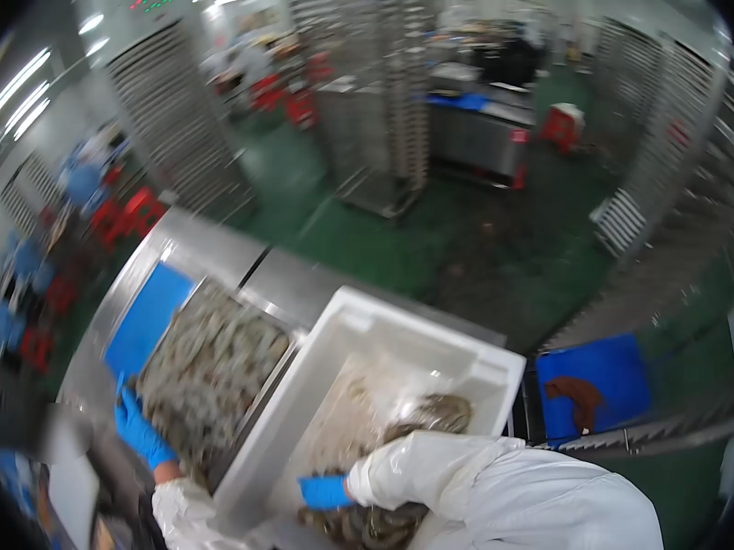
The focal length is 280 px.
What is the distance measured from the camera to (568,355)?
74.7 cm

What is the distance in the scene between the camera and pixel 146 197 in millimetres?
1907

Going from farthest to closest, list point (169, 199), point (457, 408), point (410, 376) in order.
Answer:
point (169, 199)
point (410, 376)
point (457, 408)

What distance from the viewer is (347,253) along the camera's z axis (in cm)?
189.2

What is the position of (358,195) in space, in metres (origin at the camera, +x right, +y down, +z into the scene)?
(-0.059, -0.551, 1.914)

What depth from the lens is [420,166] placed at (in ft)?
5.718

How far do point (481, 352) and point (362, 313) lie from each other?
24.5 cm

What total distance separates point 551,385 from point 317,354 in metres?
0.744

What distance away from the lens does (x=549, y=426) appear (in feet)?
2.153

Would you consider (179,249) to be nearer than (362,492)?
No

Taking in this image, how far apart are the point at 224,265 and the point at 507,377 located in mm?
1030

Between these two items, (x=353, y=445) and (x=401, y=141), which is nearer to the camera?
(x=353, y=445)

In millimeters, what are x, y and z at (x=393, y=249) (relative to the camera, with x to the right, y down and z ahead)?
(182, -171, 1907)

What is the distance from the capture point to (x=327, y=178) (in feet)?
6.909

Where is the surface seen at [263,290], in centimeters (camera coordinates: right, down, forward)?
(-32.8, 4.9, 85.3)

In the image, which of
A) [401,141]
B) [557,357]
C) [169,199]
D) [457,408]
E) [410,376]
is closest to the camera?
[457,408]

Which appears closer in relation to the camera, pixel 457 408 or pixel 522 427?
pixel 457 408

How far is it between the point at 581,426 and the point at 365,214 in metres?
1.799

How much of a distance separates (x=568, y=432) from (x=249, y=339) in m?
0.956

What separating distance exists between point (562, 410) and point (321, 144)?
2.438 meters

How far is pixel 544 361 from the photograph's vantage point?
0.781m

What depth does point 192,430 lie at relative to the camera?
41.0 centimetres

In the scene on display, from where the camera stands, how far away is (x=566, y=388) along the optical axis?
2.281 feet
